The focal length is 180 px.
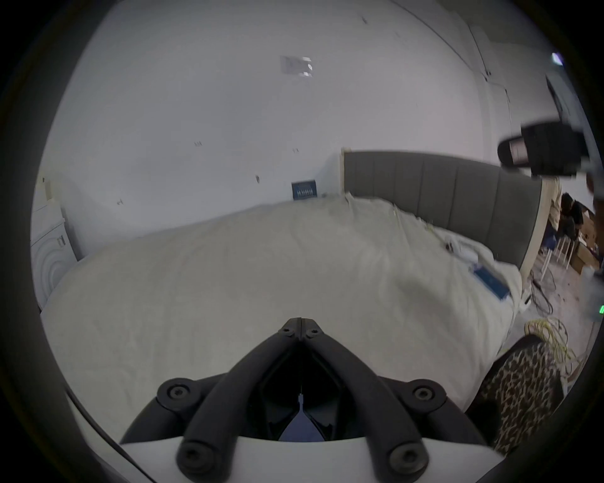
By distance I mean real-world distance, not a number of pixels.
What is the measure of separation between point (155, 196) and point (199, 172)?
336 millimetres

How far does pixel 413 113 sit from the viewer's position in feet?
4.14

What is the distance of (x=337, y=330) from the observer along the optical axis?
298mm

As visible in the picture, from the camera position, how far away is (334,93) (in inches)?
38.82

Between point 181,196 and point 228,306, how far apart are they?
3.013ft

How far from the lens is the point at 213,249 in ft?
1.94

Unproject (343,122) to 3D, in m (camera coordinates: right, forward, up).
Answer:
(0.299, 1.107, 0.887)

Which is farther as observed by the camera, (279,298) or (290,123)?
(290,123)

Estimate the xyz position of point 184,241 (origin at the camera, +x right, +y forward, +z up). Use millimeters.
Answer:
(-527, 682, 5)

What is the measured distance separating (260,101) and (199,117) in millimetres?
390

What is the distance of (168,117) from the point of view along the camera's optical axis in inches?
27.12

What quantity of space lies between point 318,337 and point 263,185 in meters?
1.13

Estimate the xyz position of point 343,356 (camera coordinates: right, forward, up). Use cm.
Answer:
(1.8, 6.9, -5.2)

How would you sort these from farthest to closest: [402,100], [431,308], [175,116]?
[402,100]
[175,116]
[431,308]

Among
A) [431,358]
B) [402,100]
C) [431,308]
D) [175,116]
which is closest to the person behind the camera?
[431,358]

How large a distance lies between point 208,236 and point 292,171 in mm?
707

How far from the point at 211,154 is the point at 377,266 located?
105.7 cm

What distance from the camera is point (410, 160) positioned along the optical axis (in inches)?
24.87

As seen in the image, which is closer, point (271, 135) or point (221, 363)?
point (221, 363)

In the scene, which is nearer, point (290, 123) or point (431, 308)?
point (431, 308)

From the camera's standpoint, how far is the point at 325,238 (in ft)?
1.98

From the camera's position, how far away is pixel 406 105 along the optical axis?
1.20 meters

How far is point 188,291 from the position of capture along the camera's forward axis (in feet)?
1.29
